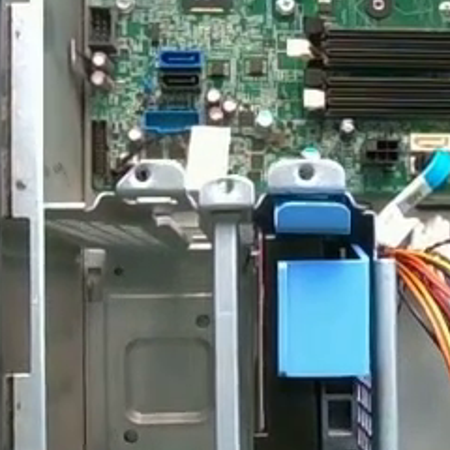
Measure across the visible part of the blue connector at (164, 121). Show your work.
Actual size ≈ 2.3 cm
Edge pixels: (141, 121), (197, 121)
Apparent size = 197 - 141 = 56 px
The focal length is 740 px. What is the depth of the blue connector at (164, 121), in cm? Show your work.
Distance from the camera = focal length × actual size / apparent size = 740 × 2.3 / 56 = 30.4 cm
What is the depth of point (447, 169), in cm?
27.1
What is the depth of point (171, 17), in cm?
30.8
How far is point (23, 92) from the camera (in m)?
0.154
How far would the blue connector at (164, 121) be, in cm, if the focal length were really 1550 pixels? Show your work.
Distance from the camera = focal length × actual size / apparent size = 1550 × 2.3 / 56 = 63.7 cm
